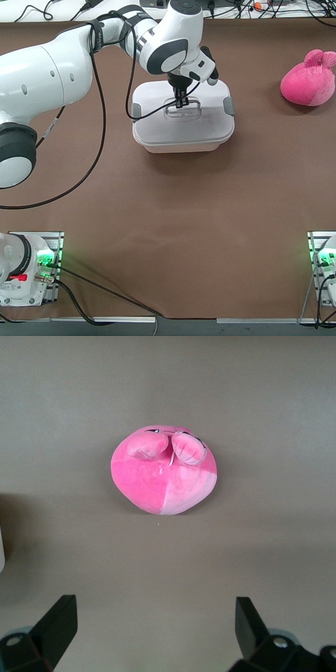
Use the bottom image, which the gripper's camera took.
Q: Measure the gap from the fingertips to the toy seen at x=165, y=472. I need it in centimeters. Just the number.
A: 27
